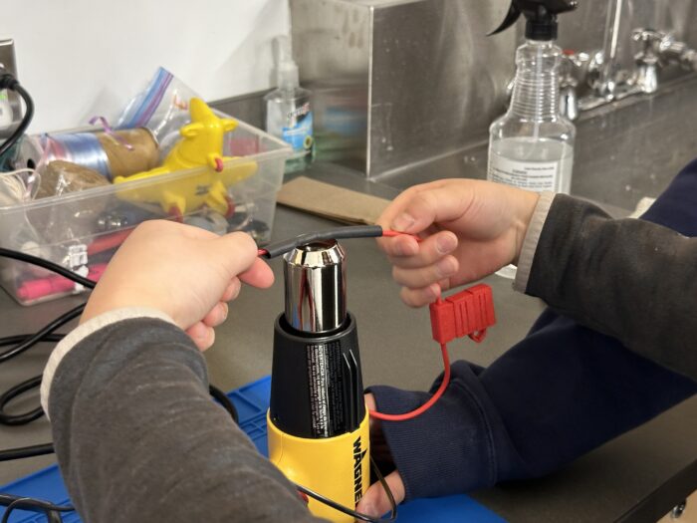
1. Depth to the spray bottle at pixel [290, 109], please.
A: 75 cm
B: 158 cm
B
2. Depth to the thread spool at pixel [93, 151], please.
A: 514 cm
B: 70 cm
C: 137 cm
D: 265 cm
C
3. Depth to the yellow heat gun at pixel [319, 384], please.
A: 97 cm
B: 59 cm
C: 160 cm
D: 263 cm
A
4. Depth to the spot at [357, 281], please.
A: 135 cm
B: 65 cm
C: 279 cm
A
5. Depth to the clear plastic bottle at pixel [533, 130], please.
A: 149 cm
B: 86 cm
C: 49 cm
A
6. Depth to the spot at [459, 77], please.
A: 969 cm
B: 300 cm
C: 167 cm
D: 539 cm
C
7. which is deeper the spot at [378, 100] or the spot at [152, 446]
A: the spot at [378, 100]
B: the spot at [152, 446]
A
